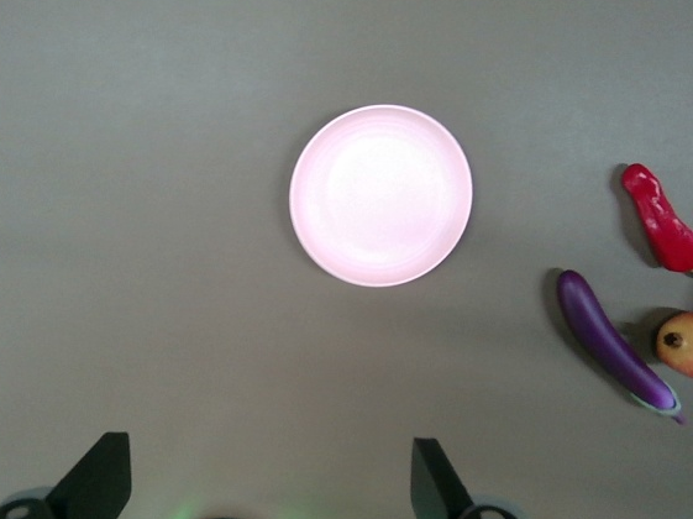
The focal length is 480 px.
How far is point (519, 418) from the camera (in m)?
0.62
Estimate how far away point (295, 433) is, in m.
0.65
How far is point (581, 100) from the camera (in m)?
0.51
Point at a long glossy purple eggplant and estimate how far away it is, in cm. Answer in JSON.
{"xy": [589, 324], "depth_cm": 54.1}
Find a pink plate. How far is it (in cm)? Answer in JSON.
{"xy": [381, 192], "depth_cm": 54.5}
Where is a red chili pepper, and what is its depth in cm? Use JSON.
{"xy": [670, 235], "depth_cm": 51.8}
